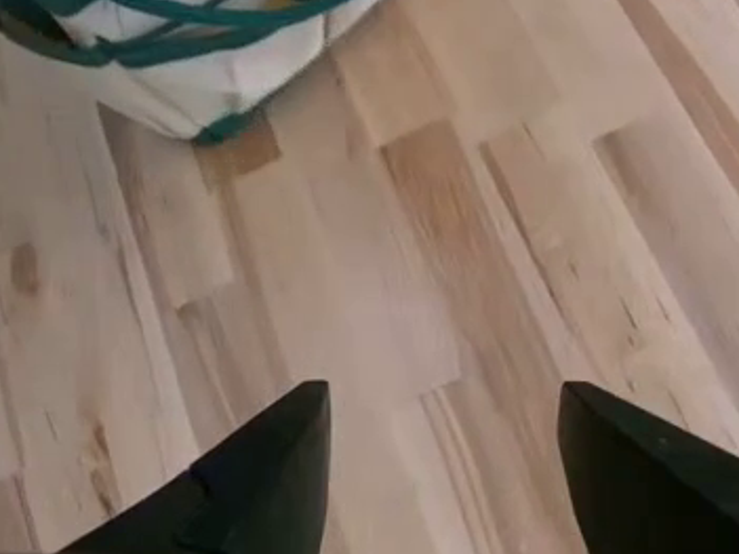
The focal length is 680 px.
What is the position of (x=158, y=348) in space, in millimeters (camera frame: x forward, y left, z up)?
(341, 103, -35)

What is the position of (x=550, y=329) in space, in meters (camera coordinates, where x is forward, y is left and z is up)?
(0.295, -0.079, -0.023)

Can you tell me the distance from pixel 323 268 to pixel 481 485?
0.404ft

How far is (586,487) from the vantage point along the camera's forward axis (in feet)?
0.312

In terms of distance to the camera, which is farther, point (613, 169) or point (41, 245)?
point (41, 245)

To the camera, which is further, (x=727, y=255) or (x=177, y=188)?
(x=177, y=188)

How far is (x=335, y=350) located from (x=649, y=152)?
168 millimetres

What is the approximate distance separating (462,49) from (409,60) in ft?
0.088

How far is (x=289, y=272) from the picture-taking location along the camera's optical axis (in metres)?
0.333

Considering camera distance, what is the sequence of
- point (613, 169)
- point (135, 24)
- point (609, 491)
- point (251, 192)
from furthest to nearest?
point (251, 192), point (613, 169), point (135, 24), point (609, 491)

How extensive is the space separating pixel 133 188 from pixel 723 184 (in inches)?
11.38

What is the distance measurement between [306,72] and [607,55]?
0.493 ft

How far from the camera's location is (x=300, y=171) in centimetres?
34.6

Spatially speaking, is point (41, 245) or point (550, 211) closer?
point (550, 211)

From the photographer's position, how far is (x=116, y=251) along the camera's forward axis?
1.185ft

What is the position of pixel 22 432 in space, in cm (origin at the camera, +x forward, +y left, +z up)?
(34.9, 17.5, -7.9)

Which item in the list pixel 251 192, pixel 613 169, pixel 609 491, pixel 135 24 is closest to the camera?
pixel 609 491

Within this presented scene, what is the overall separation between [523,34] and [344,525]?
24.6 cm

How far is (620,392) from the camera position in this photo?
0.923 ft

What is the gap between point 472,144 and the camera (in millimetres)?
326

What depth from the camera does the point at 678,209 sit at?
0.963 feet

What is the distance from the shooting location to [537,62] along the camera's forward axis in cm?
32.8

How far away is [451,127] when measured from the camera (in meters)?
0.331
